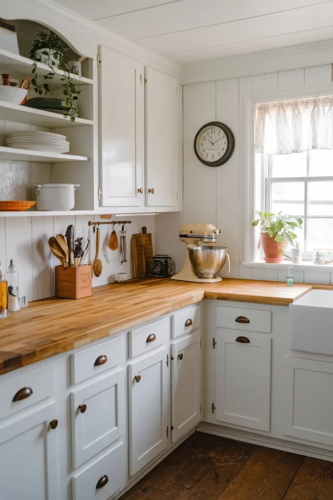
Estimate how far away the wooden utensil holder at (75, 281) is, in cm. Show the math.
Edges: (54, 281), (92, 281)
Real size ≈ 21.0 cm
Size in pixels = 92 − 54 = 38 px
Focal length ≈ 500 px
Depth = focal length × real size ÷ size in pixels = 500 × 21.0 ÷ 38 = 276.3 cm
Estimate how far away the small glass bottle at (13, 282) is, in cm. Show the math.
Edges: (10, 259), (14, 311)
Real size ≈ 25.6 cm
Size in pixels = √((14 − 10)² + (311 − 259)²) = 52 px
Depth = focal length × real size ÷ size in pixels = 500 × 25.6 ÷ 52 = 246.2 cm
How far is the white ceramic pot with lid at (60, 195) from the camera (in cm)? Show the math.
Edges: (35, 186), (79, 186)
Real size ≈ 22.4 cm
Size in pixels = 79 − 35 = 44 px
Depth = focal length × real size ÷ size in pixels = 500 × 22.4 ÷ 44 = 254.5 cm
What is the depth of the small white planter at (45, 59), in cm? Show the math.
Edges: (35, 51), (59, 62)
Real size ≈ 13.2 cm
Size in pixels = √((59 − 35)² + (62 − 51)²) = 26 px
Depth = focal length × real size ÷ size in pixels = 500 × 13.2 ÷ 26 = 253.8 cm
